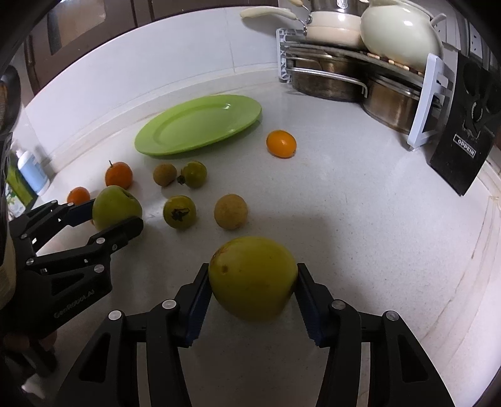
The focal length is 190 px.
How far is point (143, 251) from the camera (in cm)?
15.3
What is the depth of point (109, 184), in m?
0.192
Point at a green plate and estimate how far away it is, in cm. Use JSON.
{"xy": [195, 123], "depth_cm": 29.5}
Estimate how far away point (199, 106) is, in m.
0.334
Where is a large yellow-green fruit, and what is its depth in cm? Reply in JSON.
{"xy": [253, 273], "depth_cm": 8.4}
